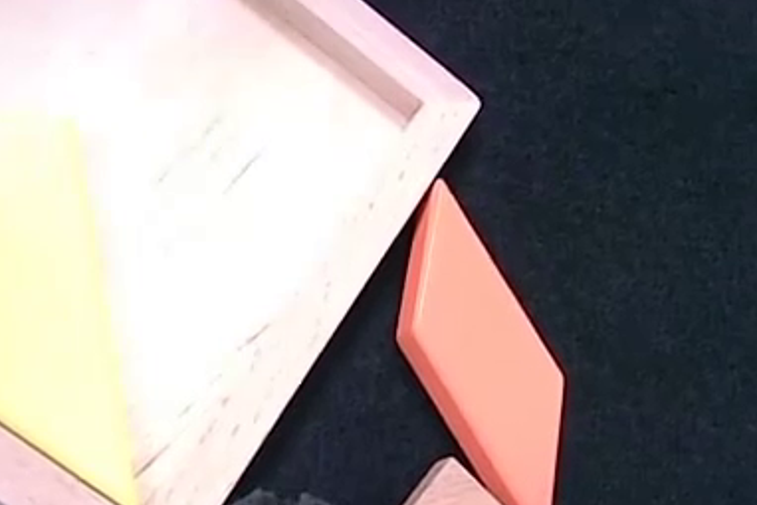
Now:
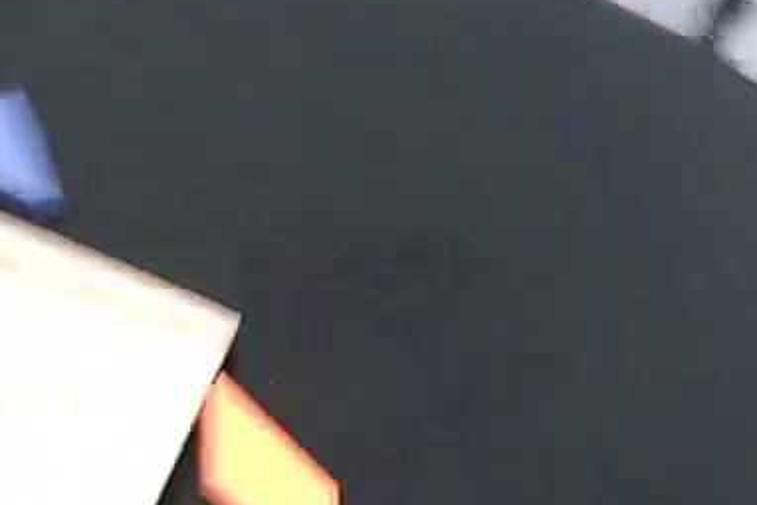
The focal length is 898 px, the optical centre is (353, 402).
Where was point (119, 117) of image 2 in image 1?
out of view
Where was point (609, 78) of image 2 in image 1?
out of view
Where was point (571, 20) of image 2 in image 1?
out of view
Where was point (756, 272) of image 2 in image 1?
out of view
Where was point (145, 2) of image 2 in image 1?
out of view
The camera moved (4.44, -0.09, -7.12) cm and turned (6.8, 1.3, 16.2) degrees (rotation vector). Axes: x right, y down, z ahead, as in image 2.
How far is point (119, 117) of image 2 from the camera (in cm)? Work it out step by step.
In image 1: out of view, so can't triangulate
Depth ≈ 29.1 cm
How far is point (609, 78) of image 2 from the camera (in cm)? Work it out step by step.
In image 1: out of view, so can't triangulate
Depth ≈ 37.0 cm
